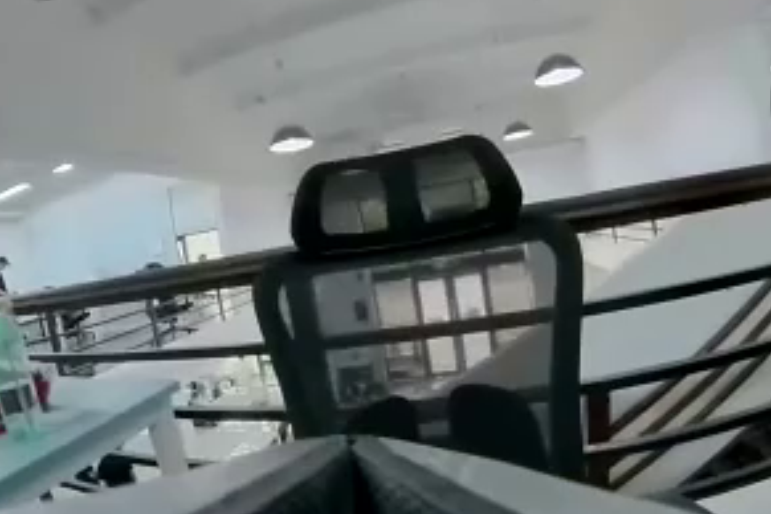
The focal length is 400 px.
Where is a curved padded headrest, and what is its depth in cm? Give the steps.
Position in the image: (443, 192)
Edges: (291, 218), (515, 177)
Span in the image = √((515 - 291)² + (218 - 177)²) = 228 px
Real span ≈ 34.6 cm
Depth = focal length × real span / span in the image = 400 × 34.6 / 228 = 60.7 cm
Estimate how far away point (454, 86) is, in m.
5.09
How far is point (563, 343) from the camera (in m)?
0.54
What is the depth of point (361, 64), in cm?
478.3
